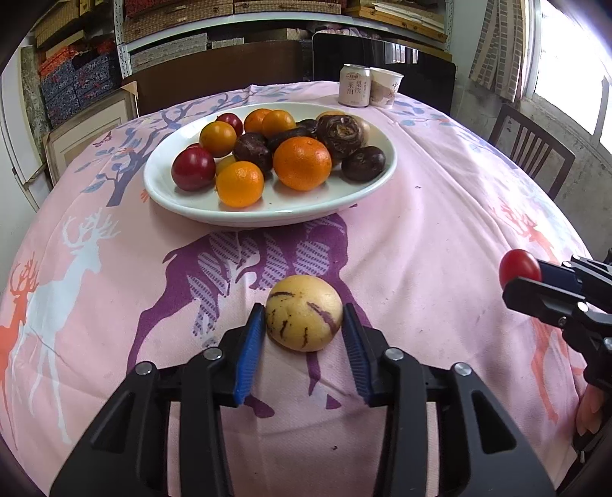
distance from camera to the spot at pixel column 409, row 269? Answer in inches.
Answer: Roughly 6.1 in.
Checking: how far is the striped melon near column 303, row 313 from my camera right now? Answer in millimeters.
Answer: Roughly 103 mm.
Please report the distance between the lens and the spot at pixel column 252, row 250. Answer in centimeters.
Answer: Roughly 16.4 cm.
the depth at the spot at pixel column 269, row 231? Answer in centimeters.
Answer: Roughly 17.4 cm.
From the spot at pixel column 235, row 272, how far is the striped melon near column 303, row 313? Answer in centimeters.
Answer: Roughly 6.7 cm.
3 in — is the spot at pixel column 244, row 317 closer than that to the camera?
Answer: Nope.
